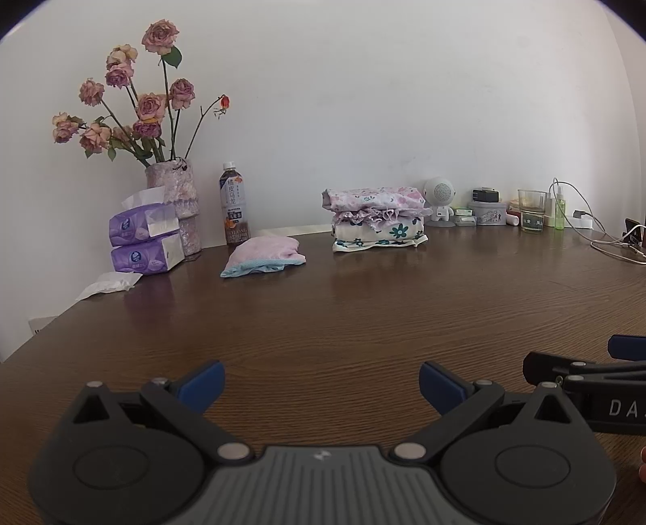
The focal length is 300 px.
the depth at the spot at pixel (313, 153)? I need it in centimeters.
71.4 cm
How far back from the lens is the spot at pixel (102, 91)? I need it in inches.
17.4 in
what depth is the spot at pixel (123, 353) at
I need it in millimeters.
262 mm
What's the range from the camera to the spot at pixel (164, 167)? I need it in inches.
23.0 in
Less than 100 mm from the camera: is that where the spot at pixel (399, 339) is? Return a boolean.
False
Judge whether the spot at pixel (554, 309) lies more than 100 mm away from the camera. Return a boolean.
True
